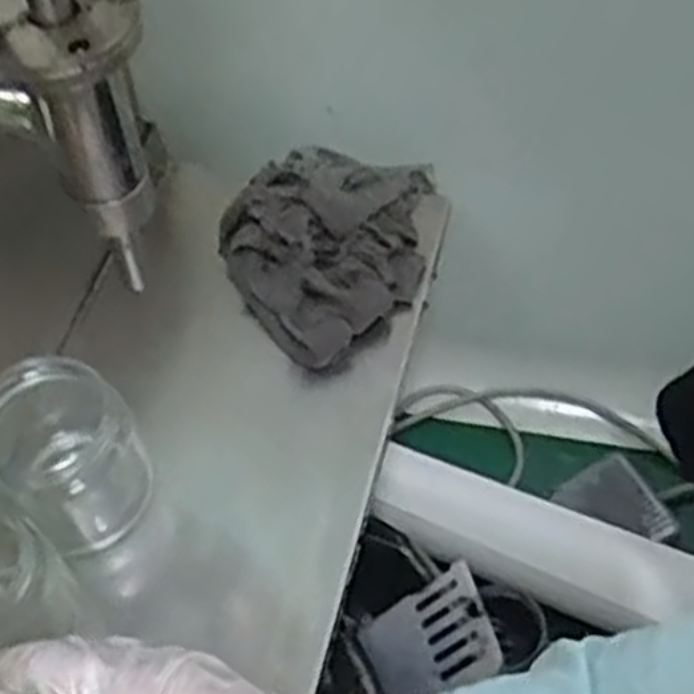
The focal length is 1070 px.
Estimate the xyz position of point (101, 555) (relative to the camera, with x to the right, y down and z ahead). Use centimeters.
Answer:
(-11.1, 9.5, 48.0)

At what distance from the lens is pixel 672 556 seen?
697 mm

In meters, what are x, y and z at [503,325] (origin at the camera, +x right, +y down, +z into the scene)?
(0.117, -0.016, 0.809)

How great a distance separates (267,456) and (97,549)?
0.638ft

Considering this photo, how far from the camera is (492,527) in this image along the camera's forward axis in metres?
0.718

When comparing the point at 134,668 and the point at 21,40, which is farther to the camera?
the point at 134,668

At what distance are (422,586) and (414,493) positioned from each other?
0.227ft

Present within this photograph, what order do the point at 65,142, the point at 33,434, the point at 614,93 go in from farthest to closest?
the point at 614,93 > the point at 33,434 > the point at 65,142

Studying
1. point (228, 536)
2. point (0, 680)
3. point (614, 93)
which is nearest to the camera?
point (0, 680)

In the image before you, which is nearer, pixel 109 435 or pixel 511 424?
pixel 109 435

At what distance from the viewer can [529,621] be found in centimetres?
72.8

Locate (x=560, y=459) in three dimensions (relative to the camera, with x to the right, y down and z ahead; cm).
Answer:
(16.8, 8.9, 85.0)

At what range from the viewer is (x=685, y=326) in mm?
760

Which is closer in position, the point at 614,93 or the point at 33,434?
the point at 33,434

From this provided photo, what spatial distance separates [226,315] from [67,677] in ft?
0.959

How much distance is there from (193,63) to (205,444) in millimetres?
250

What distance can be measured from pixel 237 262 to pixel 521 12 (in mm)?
183

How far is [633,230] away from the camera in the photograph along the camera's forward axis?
2.306 ft

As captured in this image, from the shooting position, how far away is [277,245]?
523 millimetres

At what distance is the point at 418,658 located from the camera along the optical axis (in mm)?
695

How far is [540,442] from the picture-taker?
2.796 feet

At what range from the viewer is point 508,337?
2.686ft

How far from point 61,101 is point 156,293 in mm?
302
